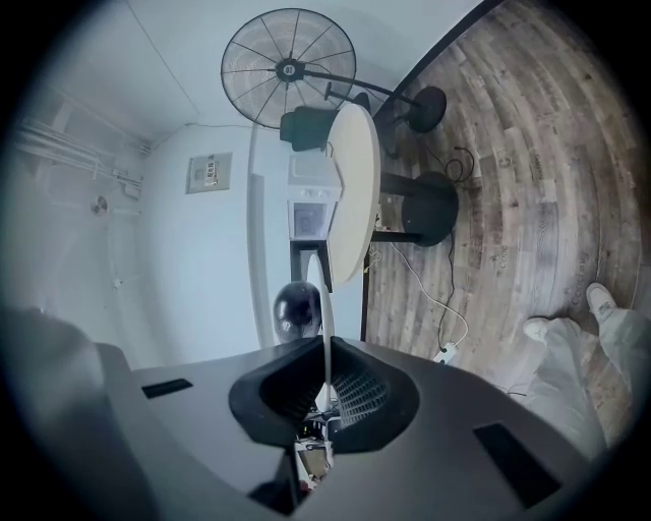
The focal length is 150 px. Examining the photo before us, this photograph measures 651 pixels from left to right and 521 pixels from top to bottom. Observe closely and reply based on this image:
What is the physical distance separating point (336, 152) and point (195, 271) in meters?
1.81

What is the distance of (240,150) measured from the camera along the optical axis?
4.445 ft

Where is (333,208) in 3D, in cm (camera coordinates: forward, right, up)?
(78.7, 2.7, 28.5)

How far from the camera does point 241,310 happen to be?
158.3cm

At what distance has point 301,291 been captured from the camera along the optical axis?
0.11 m

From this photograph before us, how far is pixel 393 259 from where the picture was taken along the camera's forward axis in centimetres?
151.8

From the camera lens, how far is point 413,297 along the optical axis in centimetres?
123.8

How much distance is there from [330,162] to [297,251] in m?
0.55

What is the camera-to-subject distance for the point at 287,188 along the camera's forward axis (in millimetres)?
599

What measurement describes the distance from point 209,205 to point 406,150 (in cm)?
205.9

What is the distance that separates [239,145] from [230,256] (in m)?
1.27

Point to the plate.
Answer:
(329, 304)

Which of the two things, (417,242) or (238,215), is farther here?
(238,215)

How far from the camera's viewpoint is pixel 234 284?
5.031 feet

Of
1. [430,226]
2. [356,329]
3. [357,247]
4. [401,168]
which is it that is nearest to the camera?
[357,247]

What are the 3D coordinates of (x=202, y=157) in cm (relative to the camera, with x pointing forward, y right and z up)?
(127.3, -144.6, 121.1)

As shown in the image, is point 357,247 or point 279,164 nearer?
point 357,247

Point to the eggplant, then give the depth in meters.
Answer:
(298,304), 0.111 meters

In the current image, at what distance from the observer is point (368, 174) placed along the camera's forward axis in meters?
0.43
